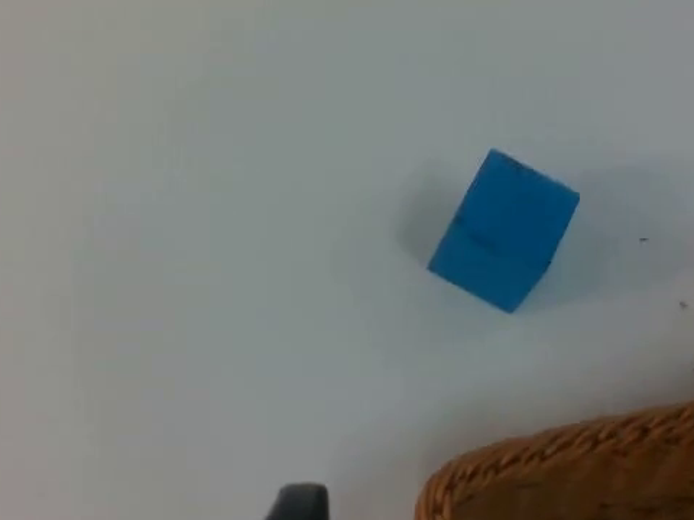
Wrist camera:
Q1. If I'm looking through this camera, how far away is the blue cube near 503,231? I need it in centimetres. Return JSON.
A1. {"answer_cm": 41.0}

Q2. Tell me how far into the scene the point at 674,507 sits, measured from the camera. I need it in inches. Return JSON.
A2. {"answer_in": 15.7}

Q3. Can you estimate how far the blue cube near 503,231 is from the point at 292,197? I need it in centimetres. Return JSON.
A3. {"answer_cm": 11.4}

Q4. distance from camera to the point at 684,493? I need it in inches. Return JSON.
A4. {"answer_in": 15.7}

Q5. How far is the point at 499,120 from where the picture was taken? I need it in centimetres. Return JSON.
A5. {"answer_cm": 50.5}

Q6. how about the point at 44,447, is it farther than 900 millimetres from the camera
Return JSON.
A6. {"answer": false}

